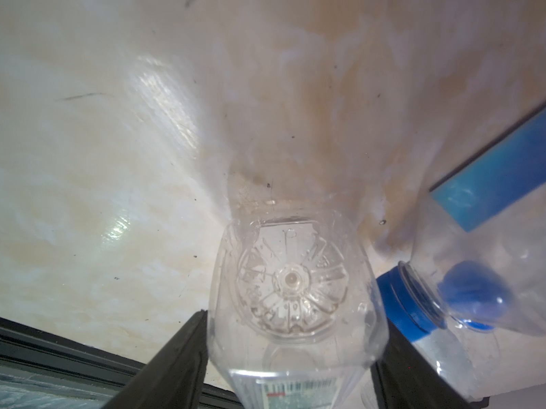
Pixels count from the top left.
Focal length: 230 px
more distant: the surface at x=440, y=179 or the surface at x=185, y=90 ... the surface at x=440, y=179
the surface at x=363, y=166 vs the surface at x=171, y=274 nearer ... the surface at x=363, y=166
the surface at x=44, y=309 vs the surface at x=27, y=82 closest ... the surface at x=27, y=82
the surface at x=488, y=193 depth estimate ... 10.8 cm
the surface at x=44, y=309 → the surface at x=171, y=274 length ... 8.6 cm
